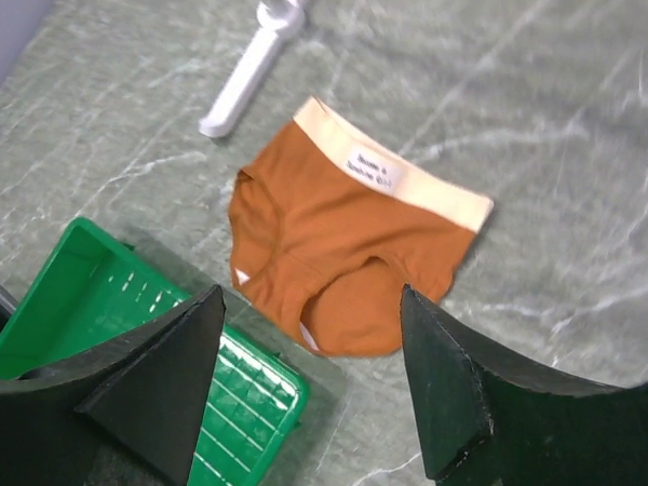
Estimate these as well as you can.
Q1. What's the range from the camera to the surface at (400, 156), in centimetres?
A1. 47.7

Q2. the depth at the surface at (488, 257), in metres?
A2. 0.423

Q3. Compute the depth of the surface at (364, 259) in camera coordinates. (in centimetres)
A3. 45.2

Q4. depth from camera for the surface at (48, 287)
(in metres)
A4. 0.526

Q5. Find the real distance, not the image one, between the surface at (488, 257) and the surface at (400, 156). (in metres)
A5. 0.147

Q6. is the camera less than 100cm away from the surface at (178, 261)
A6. Yes

